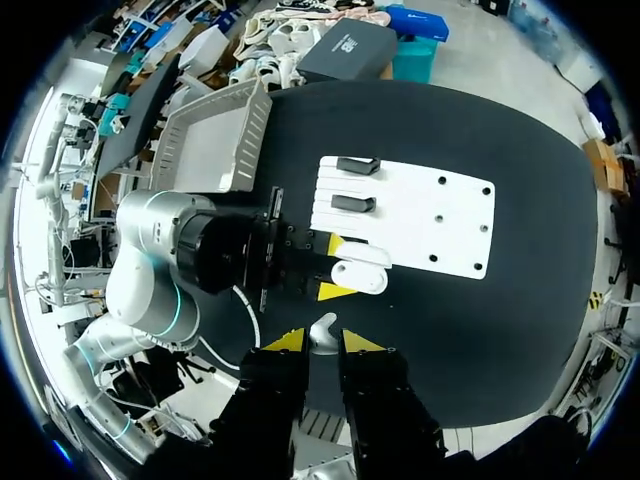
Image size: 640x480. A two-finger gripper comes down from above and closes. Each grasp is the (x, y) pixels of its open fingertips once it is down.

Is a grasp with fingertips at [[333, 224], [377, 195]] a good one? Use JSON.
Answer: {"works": false, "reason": "slips"}

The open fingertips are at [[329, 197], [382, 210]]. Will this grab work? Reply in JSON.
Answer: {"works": true}

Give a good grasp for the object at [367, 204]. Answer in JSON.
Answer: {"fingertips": [[329, 205], [383, 206]]}

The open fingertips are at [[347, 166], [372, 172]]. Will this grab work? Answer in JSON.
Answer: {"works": false, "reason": "too_narrow"}

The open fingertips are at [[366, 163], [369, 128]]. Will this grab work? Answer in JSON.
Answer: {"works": false, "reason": "finger_hits_object"}

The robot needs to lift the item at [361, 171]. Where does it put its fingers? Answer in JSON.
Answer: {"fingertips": [[358, 181], [361, 157]]}

